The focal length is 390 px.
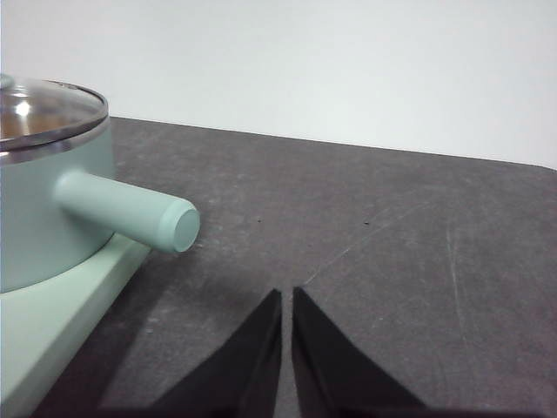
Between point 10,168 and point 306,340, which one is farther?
point 10,168

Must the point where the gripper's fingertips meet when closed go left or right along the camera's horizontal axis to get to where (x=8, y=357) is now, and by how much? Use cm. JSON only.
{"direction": "left", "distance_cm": 13.9}

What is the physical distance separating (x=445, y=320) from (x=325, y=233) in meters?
0.155

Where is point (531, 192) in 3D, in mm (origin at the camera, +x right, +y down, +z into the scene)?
(374, -23, 601)

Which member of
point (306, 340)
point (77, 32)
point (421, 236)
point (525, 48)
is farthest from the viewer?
point (77, 32)

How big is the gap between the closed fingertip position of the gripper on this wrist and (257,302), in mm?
213

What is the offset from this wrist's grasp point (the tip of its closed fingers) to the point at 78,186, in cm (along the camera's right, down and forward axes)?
(-12.2, -4.2, 10.8)

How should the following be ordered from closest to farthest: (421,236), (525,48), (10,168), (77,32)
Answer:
1. (10,168)
2. (421,236)
3. (525,48)
4. (77,32)

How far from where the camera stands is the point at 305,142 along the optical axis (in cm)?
71.8

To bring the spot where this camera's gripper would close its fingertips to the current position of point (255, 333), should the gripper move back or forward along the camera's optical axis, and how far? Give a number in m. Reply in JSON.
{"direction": "back", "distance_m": 0.032}

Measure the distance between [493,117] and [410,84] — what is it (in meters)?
0.156

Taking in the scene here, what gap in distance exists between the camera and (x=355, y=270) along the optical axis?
382 millimetres

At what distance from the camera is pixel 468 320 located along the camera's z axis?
13.12 inches

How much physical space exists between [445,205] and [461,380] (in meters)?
0.296

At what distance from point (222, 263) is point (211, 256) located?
1.4 cm

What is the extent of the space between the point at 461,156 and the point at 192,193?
1.634 ft

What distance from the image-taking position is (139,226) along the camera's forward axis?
213mm

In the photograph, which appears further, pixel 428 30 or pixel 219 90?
pixel 219 90

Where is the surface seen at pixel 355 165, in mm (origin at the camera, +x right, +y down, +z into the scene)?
(114, -70, 641)

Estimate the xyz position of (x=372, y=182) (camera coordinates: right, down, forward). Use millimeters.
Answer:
(129, -37, 579)

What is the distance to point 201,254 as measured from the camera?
381 mm

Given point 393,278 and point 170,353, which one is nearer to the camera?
point 170,353

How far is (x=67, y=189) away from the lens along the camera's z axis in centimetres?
23.1

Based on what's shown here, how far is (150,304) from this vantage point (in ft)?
1.038

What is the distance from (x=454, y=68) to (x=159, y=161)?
0.495 m

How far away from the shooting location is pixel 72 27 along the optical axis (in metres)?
0.678

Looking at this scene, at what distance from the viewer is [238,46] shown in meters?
0.666
